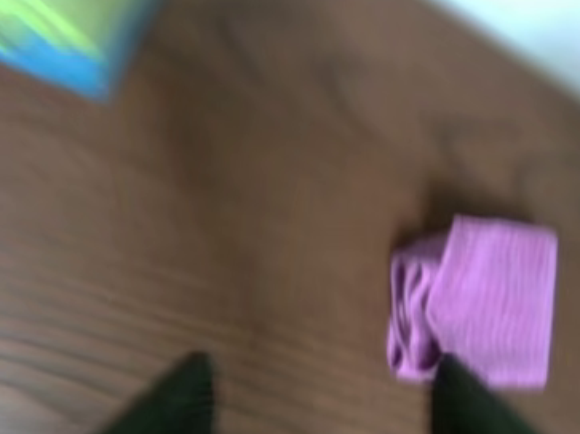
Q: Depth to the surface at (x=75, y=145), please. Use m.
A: approximately 0.293 meters
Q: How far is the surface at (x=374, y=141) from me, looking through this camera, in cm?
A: approximately 38.1 centimeters
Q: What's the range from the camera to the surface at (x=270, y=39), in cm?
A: approximately 34.5 centimeters
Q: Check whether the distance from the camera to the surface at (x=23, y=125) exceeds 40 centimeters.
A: nope
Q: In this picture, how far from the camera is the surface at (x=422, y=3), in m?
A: approximately 0.403 meters
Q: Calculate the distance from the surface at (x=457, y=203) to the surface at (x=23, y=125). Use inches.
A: approximately 12.3 inches
